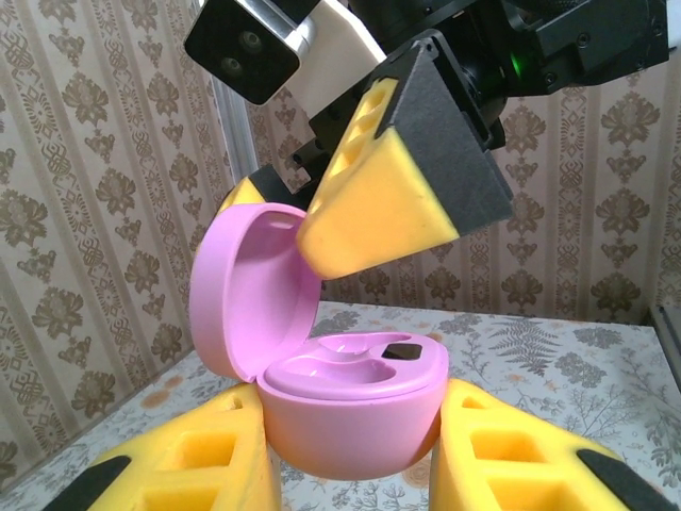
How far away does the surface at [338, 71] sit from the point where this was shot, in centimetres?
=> About 18cm
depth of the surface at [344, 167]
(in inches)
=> About 5in
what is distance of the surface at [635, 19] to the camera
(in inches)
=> About 8in
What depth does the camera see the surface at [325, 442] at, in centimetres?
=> About 8cm
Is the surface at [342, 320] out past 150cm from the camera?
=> Nope
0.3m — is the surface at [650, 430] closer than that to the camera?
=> Nope
